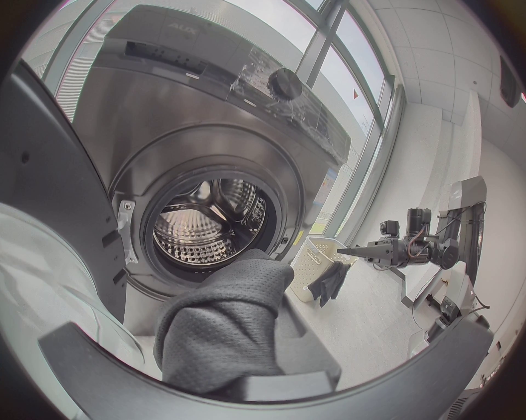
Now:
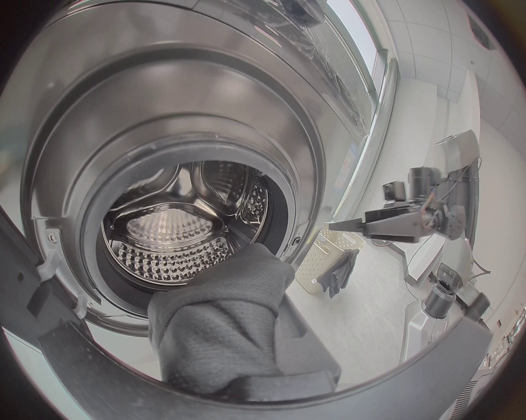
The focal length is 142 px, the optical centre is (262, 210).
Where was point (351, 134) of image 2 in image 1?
[328, 163]
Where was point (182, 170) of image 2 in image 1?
[205, 182]
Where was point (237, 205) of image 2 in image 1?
[244, 213]
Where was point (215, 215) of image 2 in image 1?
[225, 219]
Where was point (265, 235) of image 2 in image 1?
[260, 236]
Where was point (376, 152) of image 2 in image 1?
[379, 176]
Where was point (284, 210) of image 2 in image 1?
[274, 215]
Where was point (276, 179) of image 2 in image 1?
[268, 192]
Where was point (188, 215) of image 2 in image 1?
[204, 216]
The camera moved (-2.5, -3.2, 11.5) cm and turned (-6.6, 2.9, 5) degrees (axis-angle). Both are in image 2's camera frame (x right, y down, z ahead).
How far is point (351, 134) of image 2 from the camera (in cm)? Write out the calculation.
Match in image 1: (328, 163)
Lens distortion: too large to triangulate
Depth by eye ≈ 22.6 cm
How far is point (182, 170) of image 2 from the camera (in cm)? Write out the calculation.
Match in image 1: (205, 182)
Lens distortion: too large to triangulate
Depth by eye ≈ 34.0 cm
